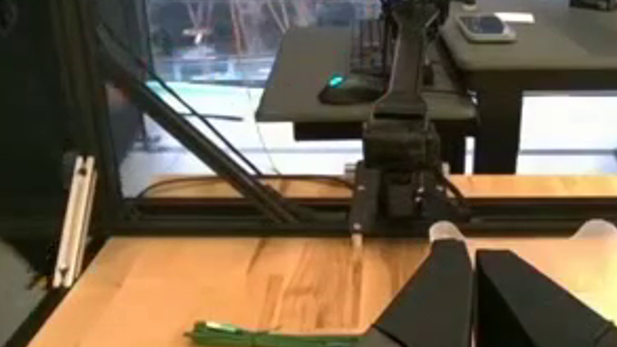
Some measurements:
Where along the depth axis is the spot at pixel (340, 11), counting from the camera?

3677 mm

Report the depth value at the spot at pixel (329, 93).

1128 mm

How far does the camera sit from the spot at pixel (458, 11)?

1377 mm

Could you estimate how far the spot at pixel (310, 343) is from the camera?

664 mm

